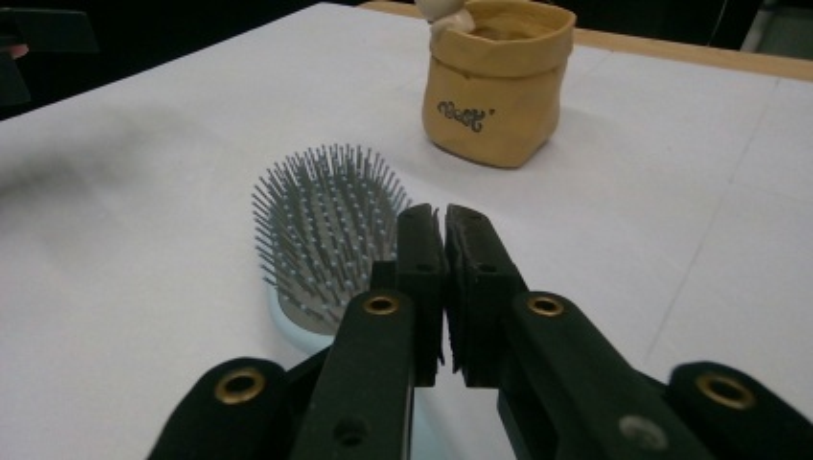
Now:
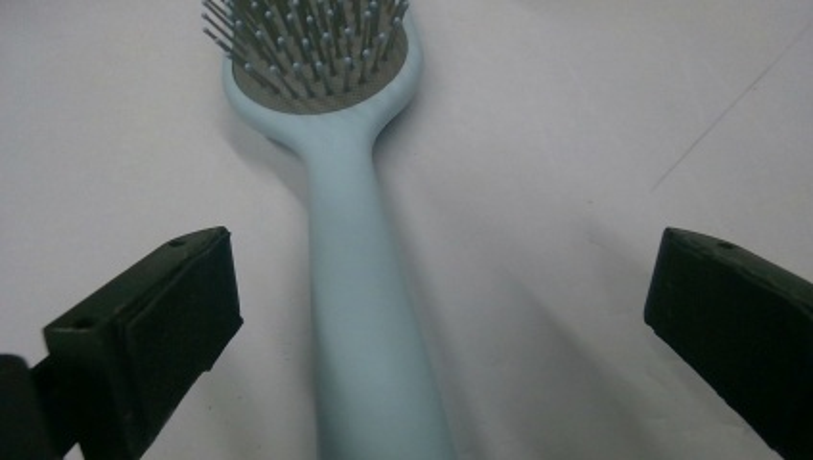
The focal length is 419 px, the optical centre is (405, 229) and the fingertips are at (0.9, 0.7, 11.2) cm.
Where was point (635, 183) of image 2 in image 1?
[629, 354]
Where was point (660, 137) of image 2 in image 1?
[637, 312]
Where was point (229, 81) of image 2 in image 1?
[274, 307]
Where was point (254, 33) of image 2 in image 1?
[306, 280]
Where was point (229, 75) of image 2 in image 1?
[275, 303]
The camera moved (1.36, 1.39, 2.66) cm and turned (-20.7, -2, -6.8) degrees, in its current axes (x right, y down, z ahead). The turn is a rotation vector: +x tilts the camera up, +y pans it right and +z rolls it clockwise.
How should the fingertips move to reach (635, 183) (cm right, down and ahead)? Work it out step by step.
In image 1: (629, 354)
Lens distortion: small
Without the rotation = (629, 354) rotated by (20.7, 2, 6.8) degrees = (629, 226)
Disparity in y = 226 − 183 = 43 px
Pixels from centre = 226 − 229 = -3 px
Depth = (focal length × move down − pixels from centre × move ahead) / disparity = (419 × 1.39 − (-3) × 2.66) / 43 = (582.41 − (-7.98)) / 43 = 590.39 / 43 = 13.7 cm
Right of the camera = (x − centre x) × depth / focal length = (635 − 405) × 13.7 / 419 = 7.5 cm
Down from the camera = (y − centre y) × depth / focal length = (183 − 229) × 13.7 / 419 = -1.5 cm
Offset = (right, down, depth) − fingertips = (7.5, -1.5, 13.7) − (0.9, 0.7, 11.2) = (6.6, -2.2, 2.5) cm
Between the fingers? no
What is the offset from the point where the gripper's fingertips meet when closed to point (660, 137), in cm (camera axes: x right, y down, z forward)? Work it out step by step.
In image 1: (637, 312)
Lens distortion: small
Without the rotation = (637, 312) rotated by (20.7, 2, 6.8) degrees = (650, 187)
Disparity in y = 187 − 137 = 50 px
Pixels from centre = 187 − 229 = -42 px
Depth = (focal length × move down − pixels from centre × move ahead) / disparity = (419 × 1.39 − (-42) × 2.66) / 50 = (582.41 − (-111.72)) / 50 = 694.13 / 50 = 13.9 cm
Right of the camera = (x − centre x) × depth / focal length = (660 − 405) × 13.9 / 419 = 8.5 cm
Down from the camera = (y − centre y) × depth / focal length = (137 − 229) × 13.9 / 419 = -3.1 cm
Offset = (right, down, depth) − fingertips = (8.5, -3.1, 13.9) − (0.9, 0.7, 11.2) = (7.6, -3.8, 2.7) cm
Between the fingers? no
